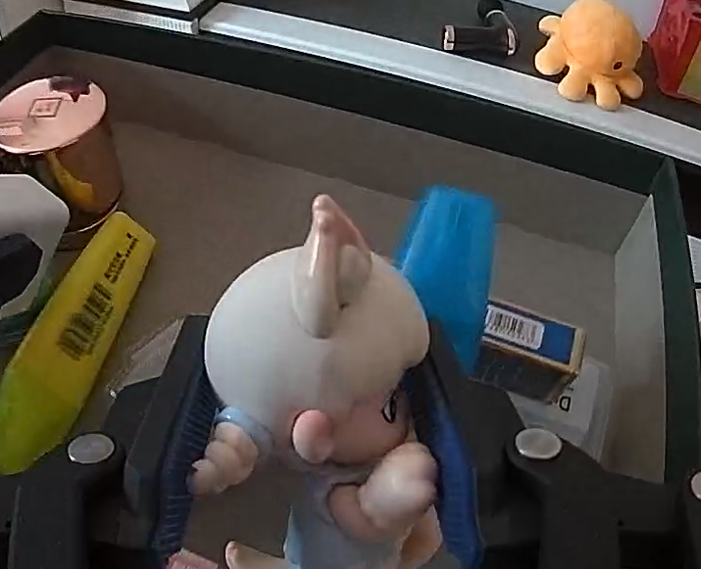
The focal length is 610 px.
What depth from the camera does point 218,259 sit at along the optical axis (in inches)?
8.91

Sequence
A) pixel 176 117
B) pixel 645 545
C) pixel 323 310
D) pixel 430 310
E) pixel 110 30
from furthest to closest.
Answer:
pixel 176 117
pixel 110 30
pixel 430 310
pixel 323 310
pixel 645 545

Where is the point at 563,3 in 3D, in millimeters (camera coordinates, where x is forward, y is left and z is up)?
(1080, -445, 554)

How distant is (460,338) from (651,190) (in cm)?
13.3

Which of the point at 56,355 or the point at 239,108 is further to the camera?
the point at 239,108

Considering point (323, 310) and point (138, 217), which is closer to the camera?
point (323, 310)

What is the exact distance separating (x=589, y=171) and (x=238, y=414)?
179 mm

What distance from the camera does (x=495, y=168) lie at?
0.759 feet

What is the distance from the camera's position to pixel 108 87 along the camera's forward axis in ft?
0.819

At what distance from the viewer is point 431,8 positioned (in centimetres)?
102.9

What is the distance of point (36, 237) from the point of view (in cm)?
14.8

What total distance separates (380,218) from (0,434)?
0.165m

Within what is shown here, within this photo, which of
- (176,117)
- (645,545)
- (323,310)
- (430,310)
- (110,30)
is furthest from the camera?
(176,117)

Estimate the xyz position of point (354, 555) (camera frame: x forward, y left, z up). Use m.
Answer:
(0.104, -0.001, -0.050)

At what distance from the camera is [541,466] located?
0.079m

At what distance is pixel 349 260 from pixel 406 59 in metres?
0.880

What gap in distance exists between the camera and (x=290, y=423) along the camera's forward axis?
3.74 inches

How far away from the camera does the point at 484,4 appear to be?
1.006 m

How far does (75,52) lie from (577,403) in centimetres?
25.5

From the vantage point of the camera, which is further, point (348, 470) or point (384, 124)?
point (384, 124)

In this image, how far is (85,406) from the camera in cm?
17.8

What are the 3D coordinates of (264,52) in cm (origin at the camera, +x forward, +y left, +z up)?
(22.3, 3.4, 9.0)

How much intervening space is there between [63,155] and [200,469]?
0.143m
